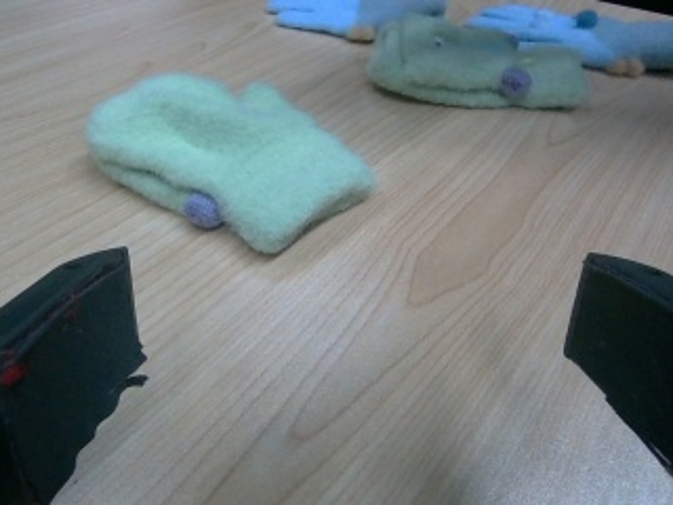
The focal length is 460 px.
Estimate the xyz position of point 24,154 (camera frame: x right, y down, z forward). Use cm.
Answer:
(-14.6, -4.6, 20.2)

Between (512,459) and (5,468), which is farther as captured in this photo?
(512,459)

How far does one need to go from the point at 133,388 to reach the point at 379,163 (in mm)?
141

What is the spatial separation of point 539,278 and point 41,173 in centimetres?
20.9

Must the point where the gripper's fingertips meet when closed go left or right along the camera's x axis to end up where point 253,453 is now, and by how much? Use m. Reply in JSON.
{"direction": "left", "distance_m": 0.025}

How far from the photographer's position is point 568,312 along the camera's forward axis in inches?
6.16

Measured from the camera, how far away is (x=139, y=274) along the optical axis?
0.16m

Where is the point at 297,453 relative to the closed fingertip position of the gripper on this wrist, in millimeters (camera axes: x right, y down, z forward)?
(-13, 46, 4)

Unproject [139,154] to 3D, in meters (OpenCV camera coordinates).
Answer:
(-0.077, -0.038, 0.172)

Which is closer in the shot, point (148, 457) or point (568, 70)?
point (148, 457)

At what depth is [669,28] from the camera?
0.29 m

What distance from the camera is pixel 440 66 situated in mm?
240

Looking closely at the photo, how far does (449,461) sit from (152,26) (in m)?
0.34

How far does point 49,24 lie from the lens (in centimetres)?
31.5

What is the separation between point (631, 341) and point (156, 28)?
1.129 feet

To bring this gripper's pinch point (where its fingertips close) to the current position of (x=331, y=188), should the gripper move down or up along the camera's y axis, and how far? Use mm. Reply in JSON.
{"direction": "up", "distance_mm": 30}

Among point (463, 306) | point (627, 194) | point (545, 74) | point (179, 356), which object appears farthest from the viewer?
point (545, 74)

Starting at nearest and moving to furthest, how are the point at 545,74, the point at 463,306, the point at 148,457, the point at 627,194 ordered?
the point at 148,457
the point at 463,306
the point at 627,194
the point at 545,74

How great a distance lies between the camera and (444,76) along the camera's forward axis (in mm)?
241

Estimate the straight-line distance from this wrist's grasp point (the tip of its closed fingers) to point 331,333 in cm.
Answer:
3.7

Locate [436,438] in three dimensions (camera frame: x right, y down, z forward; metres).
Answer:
(0.026, 0.050, 0.123)

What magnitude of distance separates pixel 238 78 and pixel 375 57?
8.0 cm

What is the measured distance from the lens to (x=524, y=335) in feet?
0.49

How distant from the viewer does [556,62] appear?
0.820 feet

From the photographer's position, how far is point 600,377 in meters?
0.09

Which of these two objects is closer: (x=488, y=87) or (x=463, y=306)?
(x=463, y=306)

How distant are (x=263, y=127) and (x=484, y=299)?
109 mm
